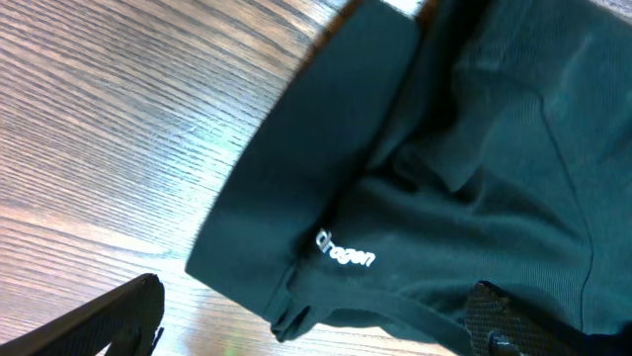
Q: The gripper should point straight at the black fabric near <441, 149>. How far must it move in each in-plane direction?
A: right: 54 mm, up: 23 mm
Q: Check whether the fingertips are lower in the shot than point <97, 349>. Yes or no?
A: no
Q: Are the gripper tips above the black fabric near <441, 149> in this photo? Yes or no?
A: no
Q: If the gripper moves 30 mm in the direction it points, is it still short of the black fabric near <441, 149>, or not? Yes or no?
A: yes
